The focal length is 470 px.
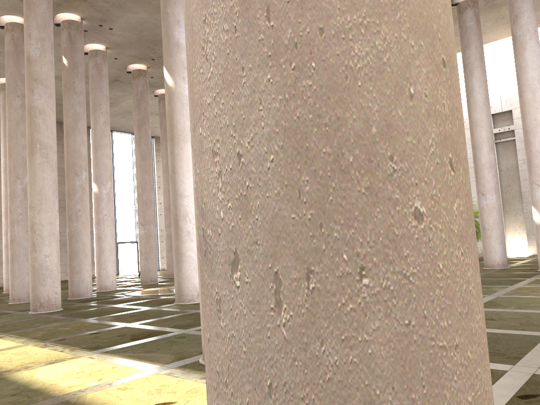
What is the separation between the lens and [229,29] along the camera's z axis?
3.77ft

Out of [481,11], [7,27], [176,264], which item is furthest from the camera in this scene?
[481,11]

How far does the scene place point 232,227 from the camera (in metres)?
1.13

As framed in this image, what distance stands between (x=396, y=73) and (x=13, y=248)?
1825 centimetres

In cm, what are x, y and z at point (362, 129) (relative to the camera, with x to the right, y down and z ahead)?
(21, -16, 104)

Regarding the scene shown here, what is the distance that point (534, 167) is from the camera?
601 inches

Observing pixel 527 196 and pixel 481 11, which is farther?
pixel 527 196

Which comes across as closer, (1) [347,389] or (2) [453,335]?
(1) [347,389]

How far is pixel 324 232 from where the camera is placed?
102 centimetres

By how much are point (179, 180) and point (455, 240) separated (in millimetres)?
12365

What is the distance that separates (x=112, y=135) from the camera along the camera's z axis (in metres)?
34.2

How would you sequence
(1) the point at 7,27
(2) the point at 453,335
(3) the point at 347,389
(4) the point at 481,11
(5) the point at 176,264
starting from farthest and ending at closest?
(4) the point at 481,11 → (1) the point at 7,27 → (5) the point at 176,264 → (2) the point at 453,335 → (3) the point at 347,389

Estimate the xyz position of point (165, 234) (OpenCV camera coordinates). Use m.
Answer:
(-5.73, 1.79, 25.75)

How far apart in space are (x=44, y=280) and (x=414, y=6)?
1395cm

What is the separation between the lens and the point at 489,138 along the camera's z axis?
1749 centimetres

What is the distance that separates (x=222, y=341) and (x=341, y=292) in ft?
1.12

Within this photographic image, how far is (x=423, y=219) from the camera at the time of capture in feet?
3.45

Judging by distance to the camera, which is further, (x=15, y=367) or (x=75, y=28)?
(x=75, y=28)

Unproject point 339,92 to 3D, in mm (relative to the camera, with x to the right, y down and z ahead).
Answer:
(156, -246, 1045)

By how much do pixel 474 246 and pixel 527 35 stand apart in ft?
56.8

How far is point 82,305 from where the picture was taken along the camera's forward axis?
14211 mm

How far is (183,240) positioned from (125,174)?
23328 mm

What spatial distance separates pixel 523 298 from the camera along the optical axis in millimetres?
9584
